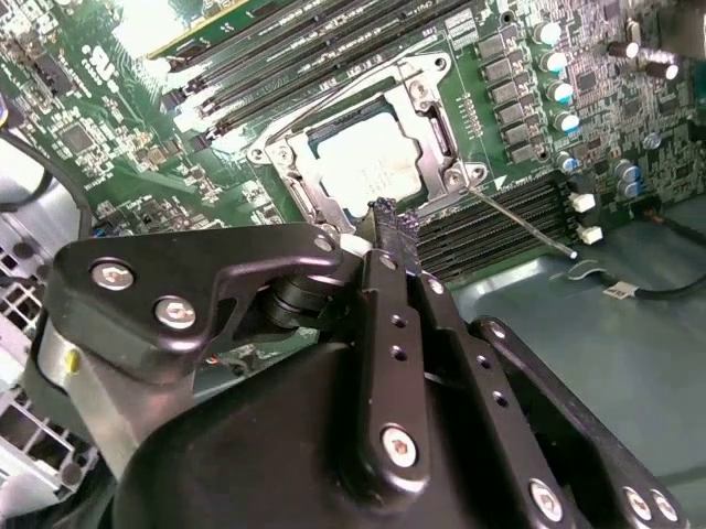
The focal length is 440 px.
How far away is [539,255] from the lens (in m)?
0.243

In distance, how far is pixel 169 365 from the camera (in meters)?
0.068

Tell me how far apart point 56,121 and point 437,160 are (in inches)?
7.09

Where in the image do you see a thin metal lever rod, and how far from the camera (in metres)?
[522, 224], 0.229 metres

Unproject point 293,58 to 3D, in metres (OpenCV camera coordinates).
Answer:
(-0.025, -0.088, 0.187)

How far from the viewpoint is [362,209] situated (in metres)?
0.220

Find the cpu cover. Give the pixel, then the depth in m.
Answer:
[436,125], 0.200 m

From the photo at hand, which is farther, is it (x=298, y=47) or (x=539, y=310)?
(x=539, y=310)

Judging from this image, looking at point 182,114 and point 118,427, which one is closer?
point 118,427

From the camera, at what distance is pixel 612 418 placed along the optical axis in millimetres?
162

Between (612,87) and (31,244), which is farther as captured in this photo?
(31,244)

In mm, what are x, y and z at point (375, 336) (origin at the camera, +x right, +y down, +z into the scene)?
(5, 14, 84)

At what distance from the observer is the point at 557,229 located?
0.759 feet

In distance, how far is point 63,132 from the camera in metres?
0.206

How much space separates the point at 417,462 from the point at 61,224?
259 mm

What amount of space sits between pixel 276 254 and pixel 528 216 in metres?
0.172

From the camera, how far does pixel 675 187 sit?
0.223 m

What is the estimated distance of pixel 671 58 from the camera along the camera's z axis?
0.187m

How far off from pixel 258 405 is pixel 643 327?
0.184 m
